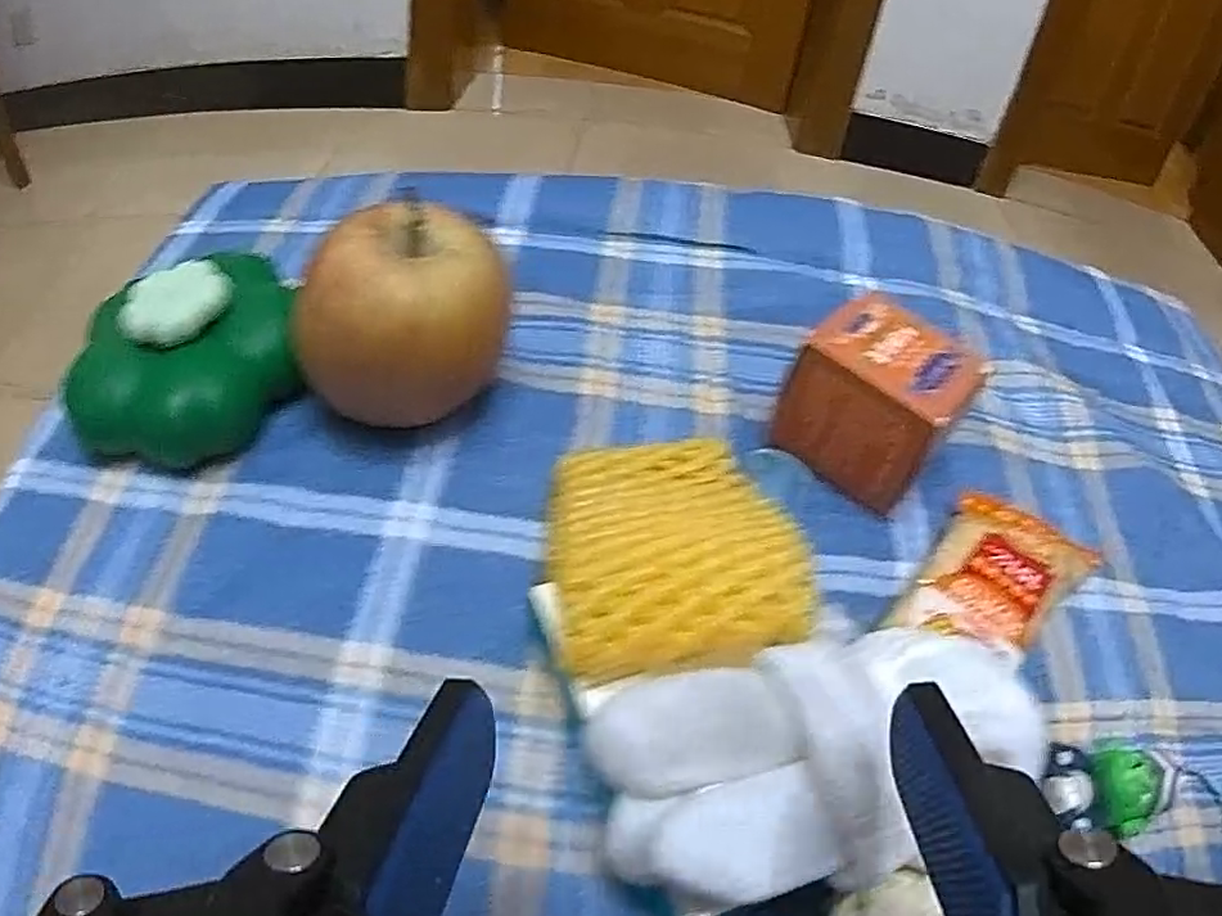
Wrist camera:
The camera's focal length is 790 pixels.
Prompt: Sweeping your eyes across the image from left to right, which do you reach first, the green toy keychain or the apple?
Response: the apple

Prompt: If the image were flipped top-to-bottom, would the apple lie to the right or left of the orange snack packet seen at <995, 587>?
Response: left

